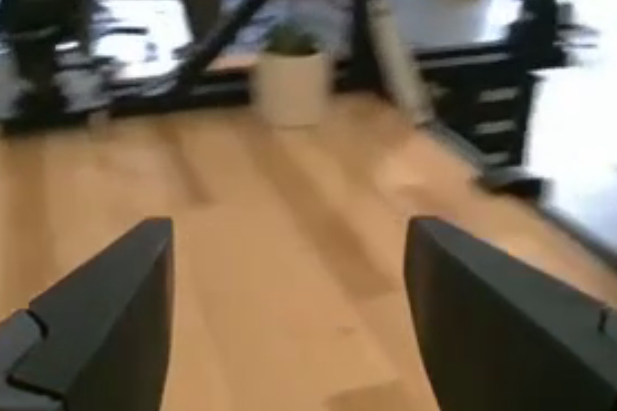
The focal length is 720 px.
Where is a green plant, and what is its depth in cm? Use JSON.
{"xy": [291, 41], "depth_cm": 75.5}
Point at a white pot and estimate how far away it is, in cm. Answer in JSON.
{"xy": [291, 85], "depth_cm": 74.8}
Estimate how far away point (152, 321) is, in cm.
8.9
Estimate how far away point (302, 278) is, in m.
0.50
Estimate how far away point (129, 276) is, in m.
0.08
